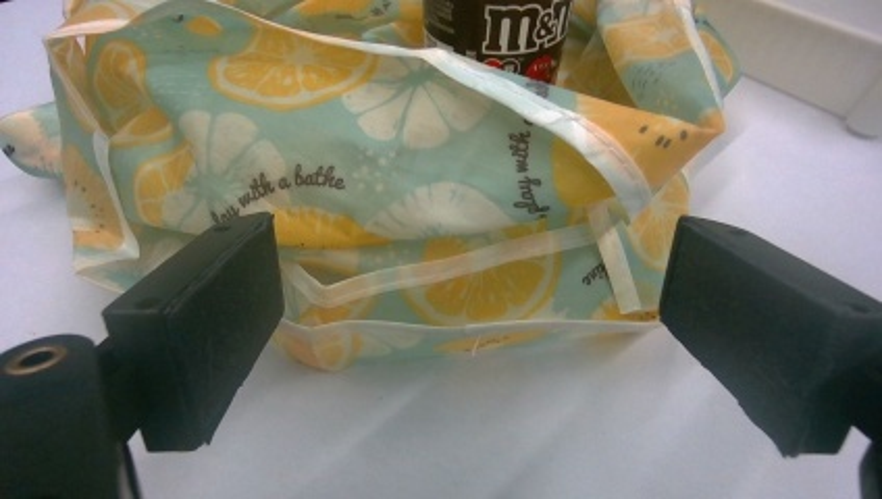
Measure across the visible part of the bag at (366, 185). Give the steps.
Physical size ≈ 22.0 cm
Edges: (65, 185), (685, 185)
Apparent size = 685 - 65 = 620 px
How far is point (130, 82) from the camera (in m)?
0.137
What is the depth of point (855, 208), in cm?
18.4
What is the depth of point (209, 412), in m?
0.071
